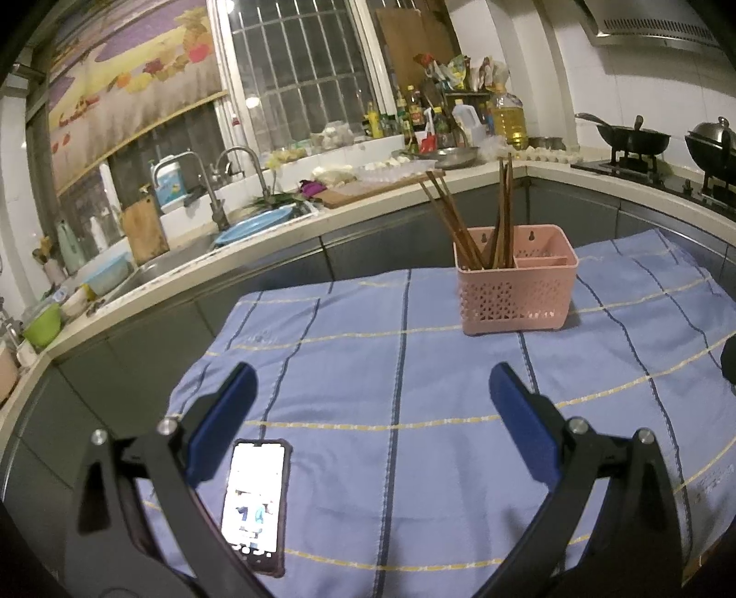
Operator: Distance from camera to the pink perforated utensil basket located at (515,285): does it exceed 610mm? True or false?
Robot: False
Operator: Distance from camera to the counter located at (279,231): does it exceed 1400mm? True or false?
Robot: False
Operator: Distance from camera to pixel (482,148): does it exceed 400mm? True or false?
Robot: True
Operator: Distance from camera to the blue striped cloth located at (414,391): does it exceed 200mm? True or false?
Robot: True
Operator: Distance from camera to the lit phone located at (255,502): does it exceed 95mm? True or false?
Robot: True
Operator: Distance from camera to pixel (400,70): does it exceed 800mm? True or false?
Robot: True
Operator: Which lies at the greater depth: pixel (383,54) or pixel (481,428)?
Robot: pixel (383,54)
